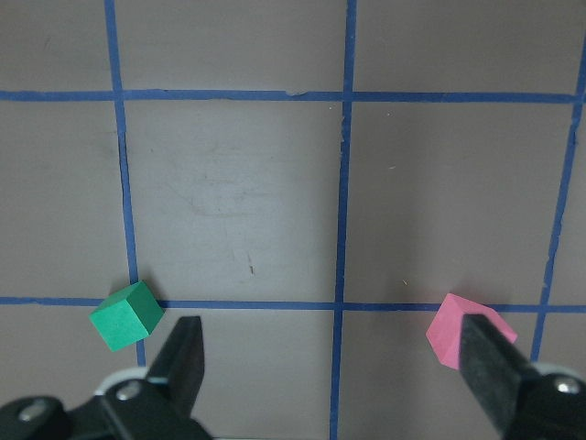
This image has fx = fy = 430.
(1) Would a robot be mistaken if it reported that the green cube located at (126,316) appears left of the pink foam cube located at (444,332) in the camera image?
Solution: No
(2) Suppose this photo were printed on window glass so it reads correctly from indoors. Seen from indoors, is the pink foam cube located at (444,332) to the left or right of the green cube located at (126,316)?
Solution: Right
